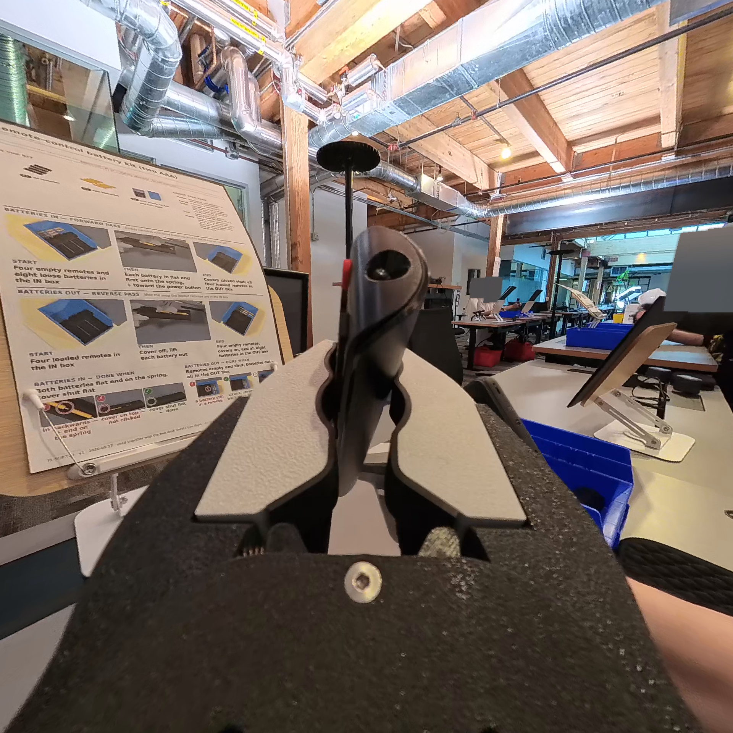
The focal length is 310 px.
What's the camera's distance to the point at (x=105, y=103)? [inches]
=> about 79.8in
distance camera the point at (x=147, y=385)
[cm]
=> about 36.3cm
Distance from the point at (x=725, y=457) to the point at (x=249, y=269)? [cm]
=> about 111.4cm
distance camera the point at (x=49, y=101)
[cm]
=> about 318.7cm
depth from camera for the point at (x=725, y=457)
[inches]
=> about 28.4in
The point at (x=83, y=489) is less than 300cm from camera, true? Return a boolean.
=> true
